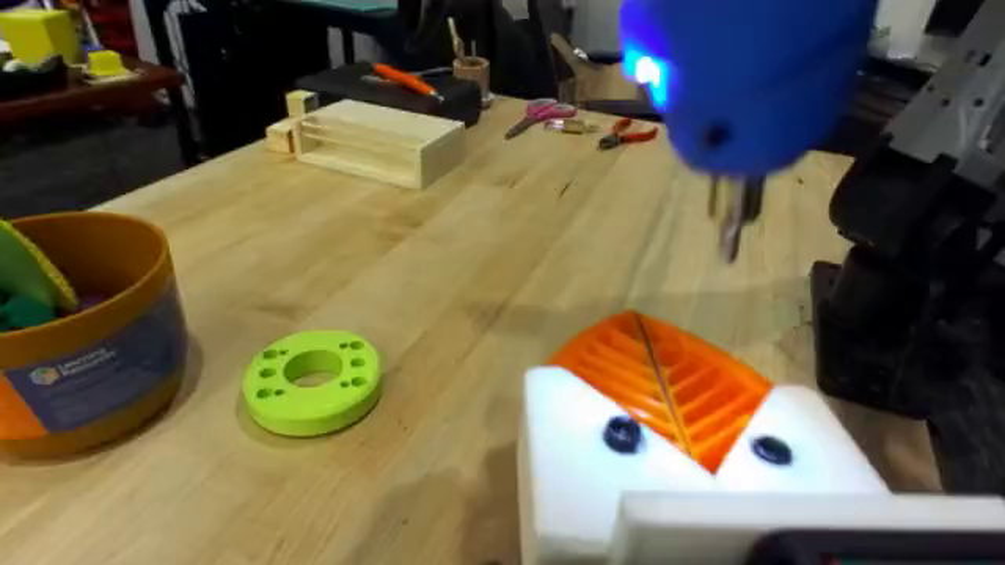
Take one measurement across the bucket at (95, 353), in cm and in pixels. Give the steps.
Physical size ≈ 15.4 cm
Edge pixels: (95, 212), (95, 448)
Size in the image = 448 - 212 = 236 px
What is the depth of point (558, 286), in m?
0.516
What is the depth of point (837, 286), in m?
0.466
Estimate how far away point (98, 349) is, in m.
0.303
